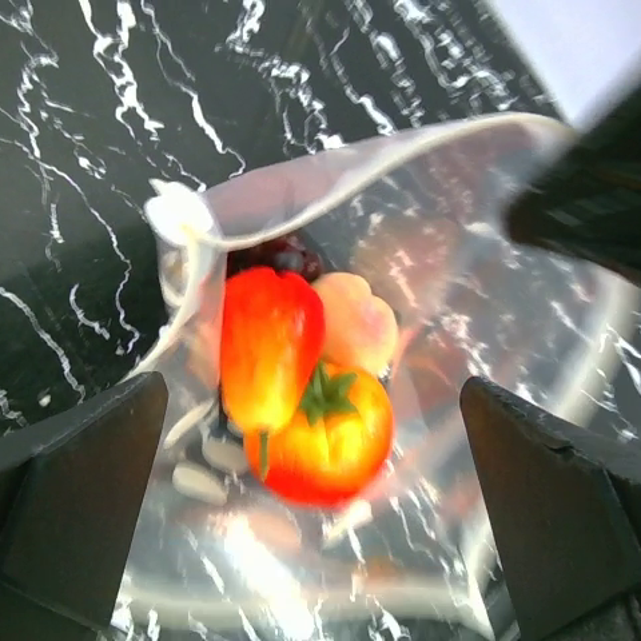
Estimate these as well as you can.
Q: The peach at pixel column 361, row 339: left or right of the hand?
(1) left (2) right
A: (2)
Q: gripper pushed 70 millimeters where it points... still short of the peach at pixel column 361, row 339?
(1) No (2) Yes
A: (2)
